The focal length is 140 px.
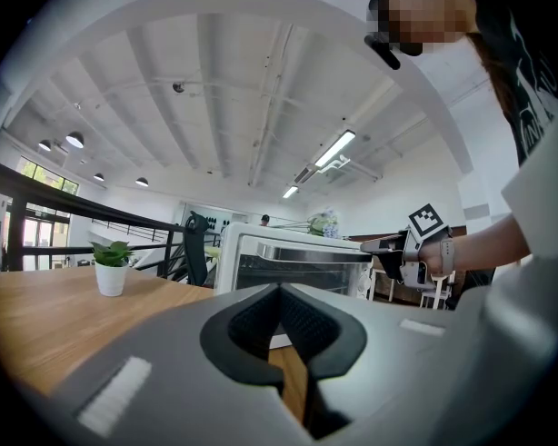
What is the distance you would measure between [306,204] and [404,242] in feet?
20.45

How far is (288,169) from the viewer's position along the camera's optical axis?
448.9 cm

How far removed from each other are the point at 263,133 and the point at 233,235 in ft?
10.86

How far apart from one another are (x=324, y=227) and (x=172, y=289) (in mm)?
613

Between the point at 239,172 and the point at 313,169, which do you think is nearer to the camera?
the point at 313,169

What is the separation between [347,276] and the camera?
0.36m

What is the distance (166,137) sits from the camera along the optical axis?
3.26 meters

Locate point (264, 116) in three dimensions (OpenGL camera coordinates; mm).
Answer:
(-297, 2115, -2284)

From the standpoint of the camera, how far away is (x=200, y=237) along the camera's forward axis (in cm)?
125.2

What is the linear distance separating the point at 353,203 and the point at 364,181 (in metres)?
0.73

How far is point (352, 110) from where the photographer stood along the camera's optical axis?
75.36 inches

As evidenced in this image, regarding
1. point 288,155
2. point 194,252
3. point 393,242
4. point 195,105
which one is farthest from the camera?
point 288,155

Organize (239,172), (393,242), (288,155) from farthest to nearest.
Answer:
(239,172)
(288,155)
(393,242)

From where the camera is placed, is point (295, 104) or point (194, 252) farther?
point (295, 104)

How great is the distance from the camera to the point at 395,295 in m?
2.15

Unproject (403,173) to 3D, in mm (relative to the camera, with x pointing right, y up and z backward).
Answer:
(2716, 1043, -2282)

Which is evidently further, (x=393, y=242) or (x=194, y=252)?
(x=194, y=252)

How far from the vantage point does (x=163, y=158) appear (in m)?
4.53

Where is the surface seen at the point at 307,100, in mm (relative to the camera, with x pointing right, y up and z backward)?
(533, 2251, -1958)

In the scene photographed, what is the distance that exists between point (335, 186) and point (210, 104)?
4.39m

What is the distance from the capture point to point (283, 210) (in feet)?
19.98

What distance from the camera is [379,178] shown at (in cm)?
285.6

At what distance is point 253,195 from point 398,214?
518.8cm
